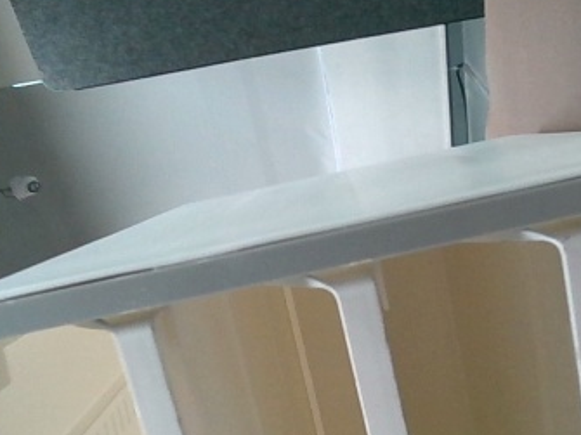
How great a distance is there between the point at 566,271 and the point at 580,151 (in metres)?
0.068

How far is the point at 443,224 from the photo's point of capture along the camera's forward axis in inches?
7.15

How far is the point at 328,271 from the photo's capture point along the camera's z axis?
19.0 centimetres

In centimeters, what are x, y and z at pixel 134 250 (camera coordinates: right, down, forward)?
(-5.6, 1.2, 24.6)

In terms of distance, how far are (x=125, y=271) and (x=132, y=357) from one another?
0.086 ft

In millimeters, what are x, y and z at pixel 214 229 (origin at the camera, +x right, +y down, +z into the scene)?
(-29, 5, 260)

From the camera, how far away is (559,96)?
1.453ft

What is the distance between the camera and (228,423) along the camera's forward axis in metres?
0.253

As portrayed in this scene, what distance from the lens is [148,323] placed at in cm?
19.9

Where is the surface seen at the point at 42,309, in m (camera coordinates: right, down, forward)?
(-0.071, 0.027, 0.196)

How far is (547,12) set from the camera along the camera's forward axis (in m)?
0.442

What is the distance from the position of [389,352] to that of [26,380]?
0.449 ft

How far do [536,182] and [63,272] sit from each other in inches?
5.64

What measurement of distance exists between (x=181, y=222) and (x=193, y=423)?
142mm

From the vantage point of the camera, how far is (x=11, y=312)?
0.646 feet

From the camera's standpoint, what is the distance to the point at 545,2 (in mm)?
443

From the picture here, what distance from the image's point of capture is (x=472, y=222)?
0.594ft

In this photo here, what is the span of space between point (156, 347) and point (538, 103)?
0.386 metres
